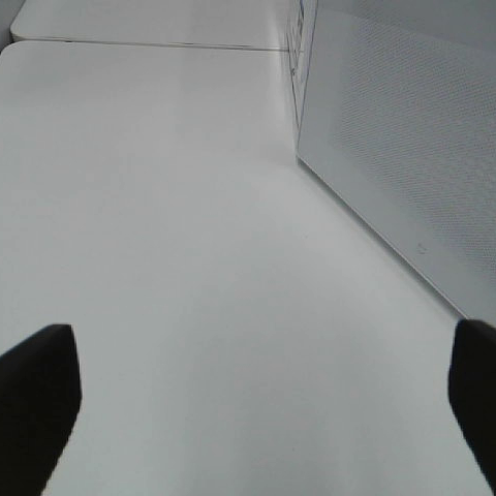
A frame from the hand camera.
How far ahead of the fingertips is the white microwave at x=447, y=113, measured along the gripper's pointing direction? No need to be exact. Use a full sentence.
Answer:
Depth-wise, along the approach, the white microwave at x=447, y=113 lies in front of the fingers by 26 cm.
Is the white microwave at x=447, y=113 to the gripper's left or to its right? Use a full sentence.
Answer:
To bring the tool in line with the white microwave at x=447, y=113, nudge it right.
